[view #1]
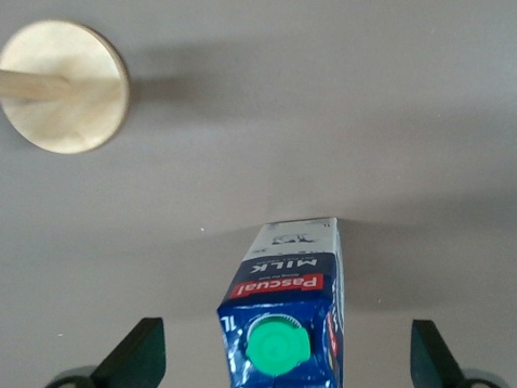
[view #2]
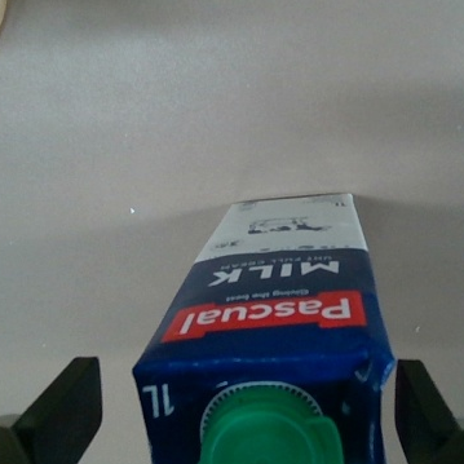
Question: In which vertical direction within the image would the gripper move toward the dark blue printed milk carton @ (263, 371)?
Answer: Up.

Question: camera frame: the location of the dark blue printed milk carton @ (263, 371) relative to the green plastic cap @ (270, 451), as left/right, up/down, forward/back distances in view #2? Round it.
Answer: Left: 0.00 m; up: 0.02 m; forward: 0.00 m.

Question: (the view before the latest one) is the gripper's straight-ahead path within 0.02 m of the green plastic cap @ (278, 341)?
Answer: No.

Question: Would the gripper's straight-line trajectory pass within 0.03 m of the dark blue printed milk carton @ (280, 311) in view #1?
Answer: Yes.

